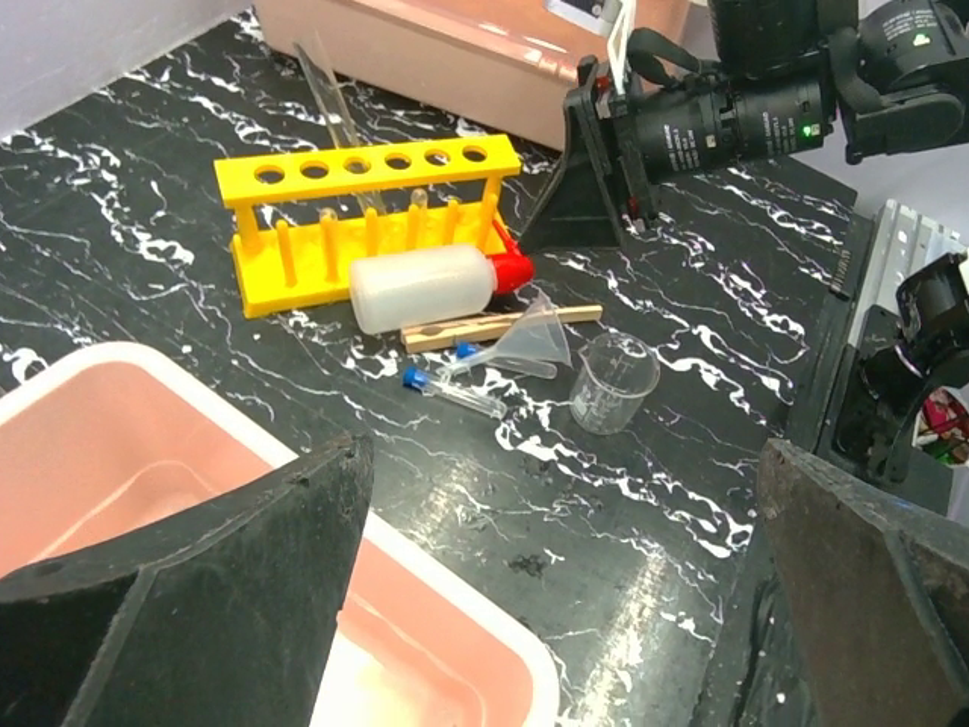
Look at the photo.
- If the gripper moves 0.48 m in the direction it points, is it still short of the wooden stick at (435, 336), or not? True or false?
- False
- If the gripper moves 0.1 m in the direction it points, is it still short of the white bottle, or not? True or false?
- True
- How far is the wooden stick at (435, 336) displaced sideways from the gripper fingers in metres?
- Best guess: 0.108 m to the left.
- Relative to my fingertips, how far to the side is the white bottle in metres?
- About 0.114 m to the left.
